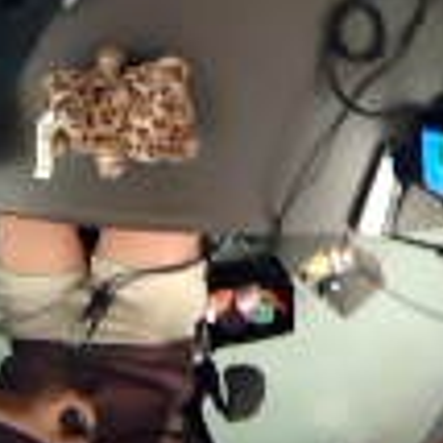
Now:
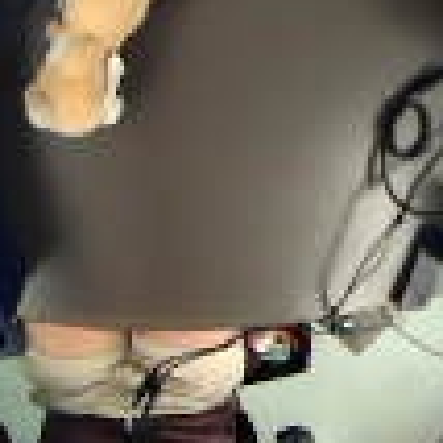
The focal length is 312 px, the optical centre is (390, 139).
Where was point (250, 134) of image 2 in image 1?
[190, 19]
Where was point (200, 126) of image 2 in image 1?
[144, 9]
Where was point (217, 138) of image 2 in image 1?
[158, 22]
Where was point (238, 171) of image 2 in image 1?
[176, 55]
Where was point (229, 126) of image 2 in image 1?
[170, 10]
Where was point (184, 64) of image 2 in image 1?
out of view
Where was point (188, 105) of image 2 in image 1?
out of view
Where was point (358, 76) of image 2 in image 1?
out of view
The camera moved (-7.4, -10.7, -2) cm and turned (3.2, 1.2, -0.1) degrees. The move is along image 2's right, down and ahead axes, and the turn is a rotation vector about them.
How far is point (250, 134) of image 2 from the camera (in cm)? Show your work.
Same point in image 1: (190, 19)
Lens distortion: too large to triangulate
Estimated depth ≈ 30.3 cm
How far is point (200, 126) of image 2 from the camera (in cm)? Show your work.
Same point in image 1: (144, 9)
Lens distortion: too large to triangulate
Estimated depth ≈ 27.1 cm
